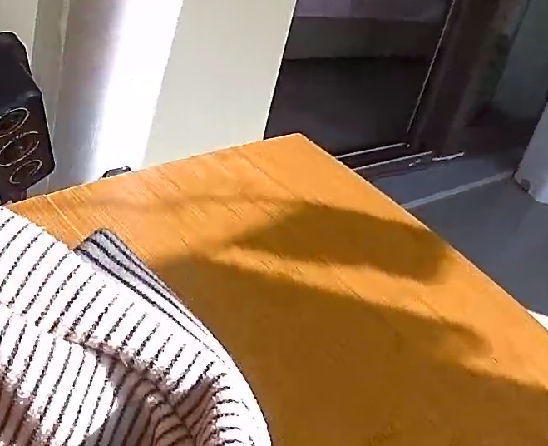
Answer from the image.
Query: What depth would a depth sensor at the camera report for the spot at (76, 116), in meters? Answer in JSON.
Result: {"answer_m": 0.5}
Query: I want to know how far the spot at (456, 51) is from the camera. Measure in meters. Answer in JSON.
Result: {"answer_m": 1.6}
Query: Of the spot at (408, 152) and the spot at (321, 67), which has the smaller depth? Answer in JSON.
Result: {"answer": "spot at (408, 152)"}
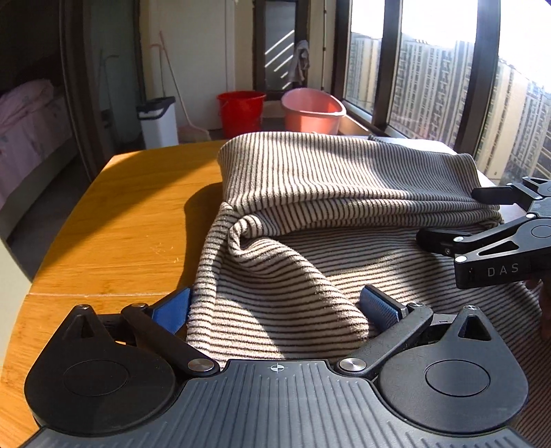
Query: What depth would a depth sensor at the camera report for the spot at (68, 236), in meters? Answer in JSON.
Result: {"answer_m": 0.2}
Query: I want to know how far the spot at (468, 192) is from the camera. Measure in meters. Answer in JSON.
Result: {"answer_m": 0.2}
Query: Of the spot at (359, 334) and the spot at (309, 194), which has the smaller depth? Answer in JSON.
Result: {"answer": "spot at (359, 334)"}
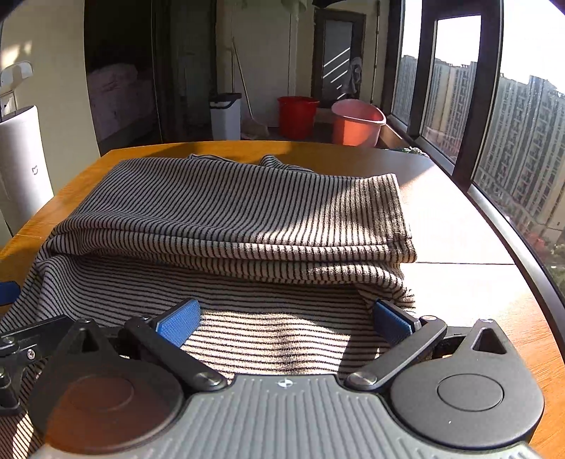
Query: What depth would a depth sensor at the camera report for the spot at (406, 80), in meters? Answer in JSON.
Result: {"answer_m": 1.6}
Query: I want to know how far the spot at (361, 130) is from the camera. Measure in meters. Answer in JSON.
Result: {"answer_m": 1.6}
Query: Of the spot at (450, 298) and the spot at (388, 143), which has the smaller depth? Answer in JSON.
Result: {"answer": "spot at (450, 298)"}
